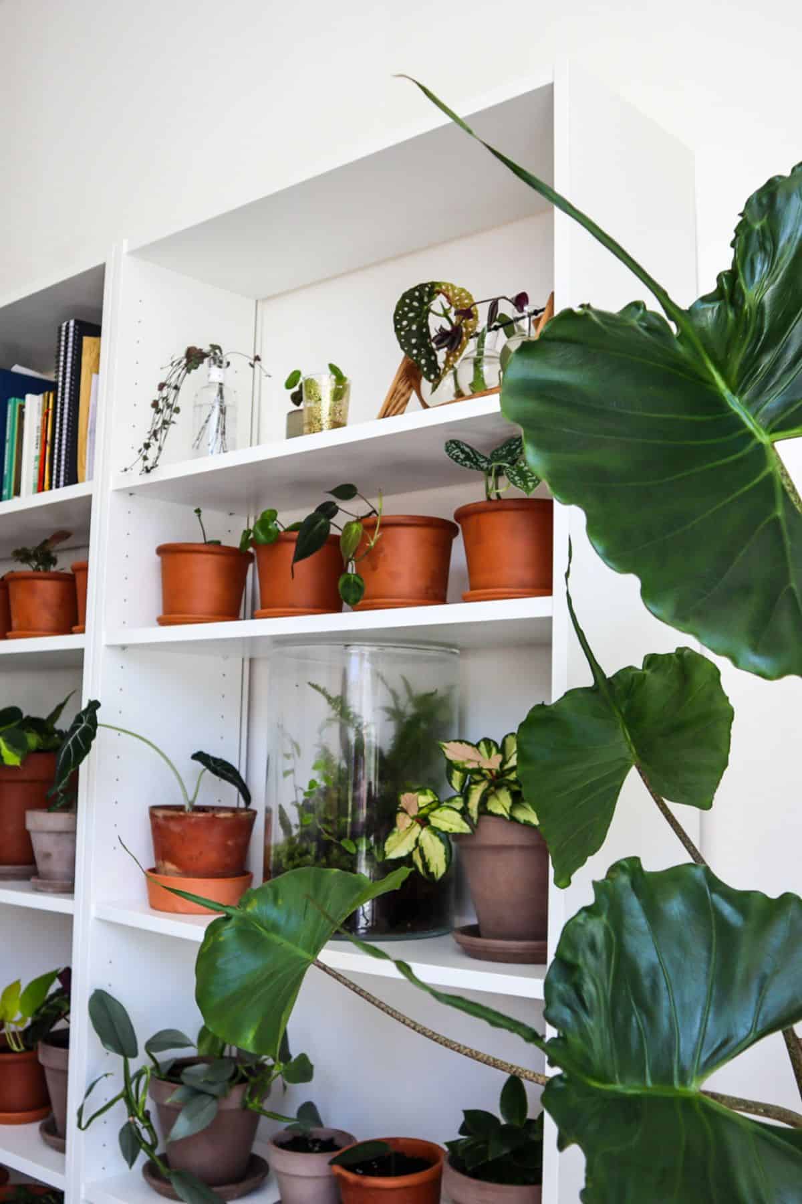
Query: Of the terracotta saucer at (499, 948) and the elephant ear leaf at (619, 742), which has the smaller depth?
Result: the elephant ear leaf
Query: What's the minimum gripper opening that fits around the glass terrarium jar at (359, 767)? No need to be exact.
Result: 0.3 m
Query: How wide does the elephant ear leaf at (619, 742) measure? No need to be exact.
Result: 0.3 m
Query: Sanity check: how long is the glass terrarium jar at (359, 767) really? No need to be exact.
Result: 0.5 m
